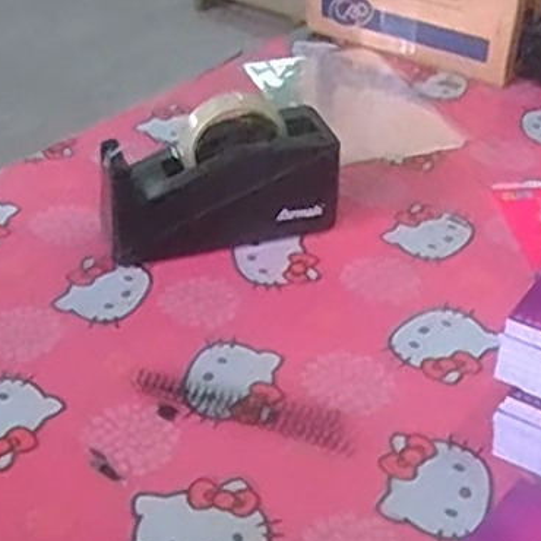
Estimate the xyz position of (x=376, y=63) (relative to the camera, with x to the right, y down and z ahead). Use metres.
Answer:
(0.138, -0.270, 1.203)

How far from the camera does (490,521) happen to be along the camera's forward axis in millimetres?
561

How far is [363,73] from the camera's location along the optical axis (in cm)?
121.6

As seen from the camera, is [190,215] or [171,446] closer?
[171,446]

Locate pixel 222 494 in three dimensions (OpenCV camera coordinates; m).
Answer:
(-0.031, 0.144, 0.592)

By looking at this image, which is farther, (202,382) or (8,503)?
(202,382)

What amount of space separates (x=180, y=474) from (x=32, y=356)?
0.171m

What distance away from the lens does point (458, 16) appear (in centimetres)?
109.0

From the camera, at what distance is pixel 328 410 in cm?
65.7

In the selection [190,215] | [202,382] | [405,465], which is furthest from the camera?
[190,215]

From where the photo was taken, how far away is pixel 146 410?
2.147ft

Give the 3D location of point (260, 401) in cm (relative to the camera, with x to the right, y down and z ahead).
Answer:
(-0.7, 9.4, 65.9)

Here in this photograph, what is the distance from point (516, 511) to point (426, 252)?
30.6 centimetres

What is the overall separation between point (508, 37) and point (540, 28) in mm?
54

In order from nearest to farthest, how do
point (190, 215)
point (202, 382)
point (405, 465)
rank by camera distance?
1. point (405, 465)
2. point (202, 382)
3. point (190, 215)

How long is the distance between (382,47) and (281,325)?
57.0 cm

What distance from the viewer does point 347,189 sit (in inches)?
35.25

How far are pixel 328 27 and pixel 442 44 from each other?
0.563ft

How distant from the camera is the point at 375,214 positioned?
865mm

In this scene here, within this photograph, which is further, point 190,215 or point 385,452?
point 190,215

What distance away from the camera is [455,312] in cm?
74.8

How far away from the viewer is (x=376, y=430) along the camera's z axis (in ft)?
2.101

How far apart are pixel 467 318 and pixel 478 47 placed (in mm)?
470
